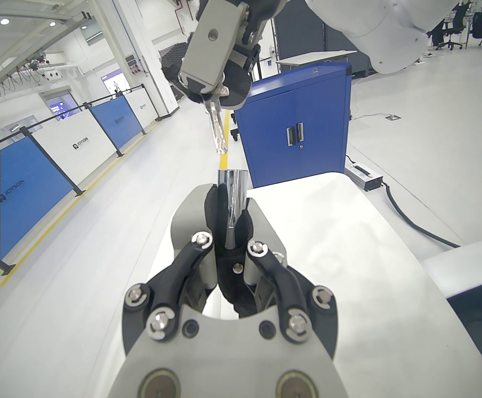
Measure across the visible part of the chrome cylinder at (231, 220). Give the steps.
Actual span ≈ 4.8 cm
Endpoints: (230, 249), (233, 169)
Span in the image = √((233 - 230)² + (249 - 169)²) = 80 px
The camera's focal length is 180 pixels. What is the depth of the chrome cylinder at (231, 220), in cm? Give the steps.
Depth = focal length × actual span / span in the image = 180 × 4.8 / 80 = 10.8 cm
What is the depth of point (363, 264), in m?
0.343
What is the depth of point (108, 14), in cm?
364.0
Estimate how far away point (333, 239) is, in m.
0.402
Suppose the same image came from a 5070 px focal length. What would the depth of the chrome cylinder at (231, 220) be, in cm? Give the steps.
Depth = focal length × actual span / span in the image = 5070 × 4.8 / 80 = 304.2 cm
